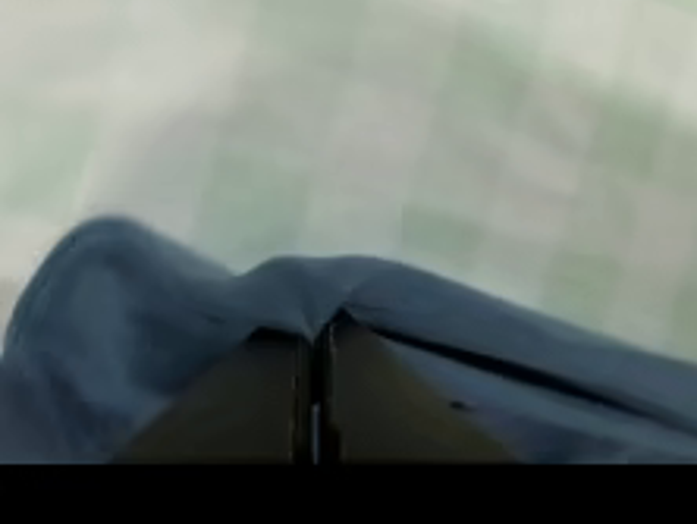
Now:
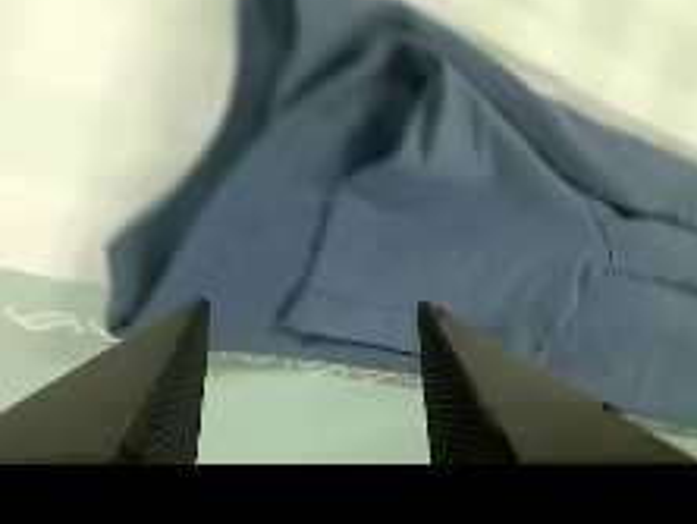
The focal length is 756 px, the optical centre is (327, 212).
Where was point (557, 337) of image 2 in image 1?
out of view
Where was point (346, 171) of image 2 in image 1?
out of view
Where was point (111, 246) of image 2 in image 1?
out of view
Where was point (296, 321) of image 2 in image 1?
out of view
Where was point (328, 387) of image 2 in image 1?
out of view
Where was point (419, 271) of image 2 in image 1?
out of view
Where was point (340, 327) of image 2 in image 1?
out of view
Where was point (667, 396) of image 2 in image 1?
out of view
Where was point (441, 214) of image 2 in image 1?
out of view
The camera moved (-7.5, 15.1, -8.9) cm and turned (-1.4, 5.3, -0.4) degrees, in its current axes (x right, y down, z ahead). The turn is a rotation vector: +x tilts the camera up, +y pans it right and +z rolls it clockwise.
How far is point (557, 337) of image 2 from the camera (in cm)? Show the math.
In image 1: out of view, so can't triangulate
Estimated depth: about 45.4 cm
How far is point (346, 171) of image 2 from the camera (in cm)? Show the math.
In image 1: out of view, so can't triangulate
Estimated depth: about 36.8 cm
